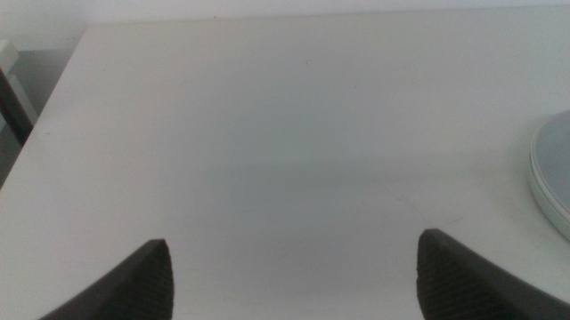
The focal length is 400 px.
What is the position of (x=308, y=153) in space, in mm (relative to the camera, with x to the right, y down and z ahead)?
(22, -6, 376)

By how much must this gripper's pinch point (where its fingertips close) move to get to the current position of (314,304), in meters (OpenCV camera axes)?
(0.016, 0.066, 0.151)

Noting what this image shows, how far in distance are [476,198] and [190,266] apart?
9.39 inches

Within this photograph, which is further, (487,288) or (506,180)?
(506,180)

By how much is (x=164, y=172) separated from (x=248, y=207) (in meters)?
0.09

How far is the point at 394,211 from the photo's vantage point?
32.9 cm

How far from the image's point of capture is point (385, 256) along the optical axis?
0.30m

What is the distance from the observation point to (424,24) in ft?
1.90

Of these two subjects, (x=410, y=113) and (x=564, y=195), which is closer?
(x=564, y=195)

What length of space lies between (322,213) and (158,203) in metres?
0.14

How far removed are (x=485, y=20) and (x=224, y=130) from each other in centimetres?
43.5

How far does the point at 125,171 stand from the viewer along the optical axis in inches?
14.32

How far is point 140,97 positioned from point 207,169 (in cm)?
14.2

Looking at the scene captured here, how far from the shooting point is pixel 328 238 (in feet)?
1.02

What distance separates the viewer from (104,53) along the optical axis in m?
0.52

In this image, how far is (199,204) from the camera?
0.34 m

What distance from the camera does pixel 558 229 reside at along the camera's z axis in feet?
1.01

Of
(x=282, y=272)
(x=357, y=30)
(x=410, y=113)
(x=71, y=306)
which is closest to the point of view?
(x=71, y=306)

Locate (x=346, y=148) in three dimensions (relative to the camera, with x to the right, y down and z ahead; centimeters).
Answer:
(5.8, -1.2, 38.2)

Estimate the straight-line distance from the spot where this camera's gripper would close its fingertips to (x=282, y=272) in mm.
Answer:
176

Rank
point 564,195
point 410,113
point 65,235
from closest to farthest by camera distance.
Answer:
point 65,235, point 564,195, point 410,113

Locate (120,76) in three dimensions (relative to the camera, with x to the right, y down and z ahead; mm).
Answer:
(-192, -98, 475)

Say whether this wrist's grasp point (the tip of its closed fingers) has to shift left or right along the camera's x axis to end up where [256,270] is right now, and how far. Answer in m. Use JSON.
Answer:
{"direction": "left", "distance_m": 0.025}

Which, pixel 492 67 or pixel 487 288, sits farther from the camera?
pixel 492 67

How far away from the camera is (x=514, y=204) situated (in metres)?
0.33

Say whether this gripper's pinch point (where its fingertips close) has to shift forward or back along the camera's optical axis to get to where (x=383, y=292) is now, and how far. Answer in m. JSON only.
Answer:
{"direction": "forward", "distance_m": 0.158}

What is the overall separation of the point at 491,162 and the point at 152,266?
0.35 metres
